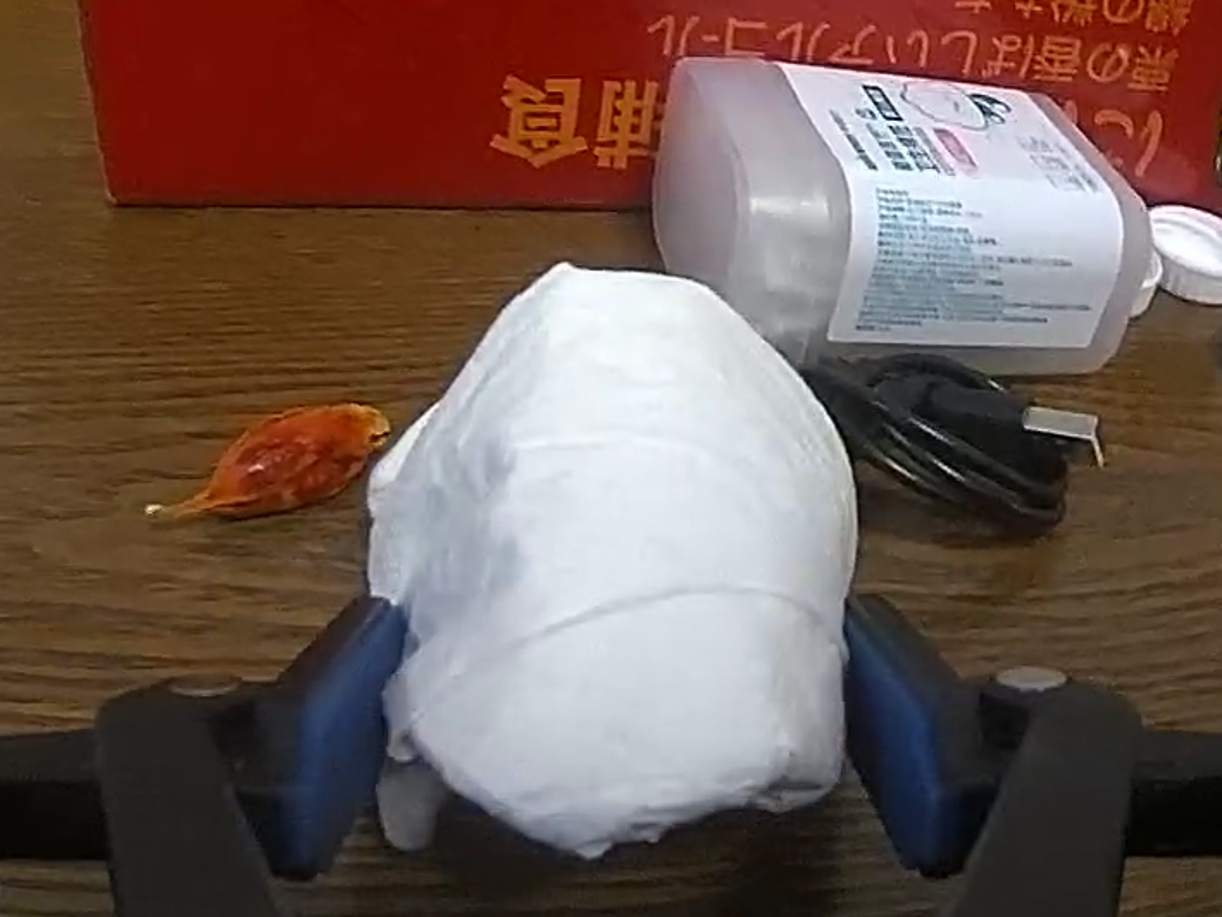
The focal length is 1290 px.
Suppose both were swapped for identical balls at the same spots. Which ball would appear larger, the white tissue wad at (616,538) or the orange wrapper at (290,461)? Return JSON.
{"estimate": "the white tissue wad"}
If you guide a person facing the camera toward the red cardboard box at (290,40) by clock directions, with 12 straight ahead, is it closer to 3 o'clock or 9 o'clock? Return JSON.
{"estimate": "3 o'clock"}
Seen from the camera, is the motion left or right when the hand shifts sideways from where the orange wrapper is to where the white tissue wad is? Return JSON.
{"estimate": "right"}
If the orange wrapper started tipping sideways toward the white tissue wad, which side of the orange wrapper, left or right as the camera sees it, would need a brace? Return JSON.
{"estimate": "right"}
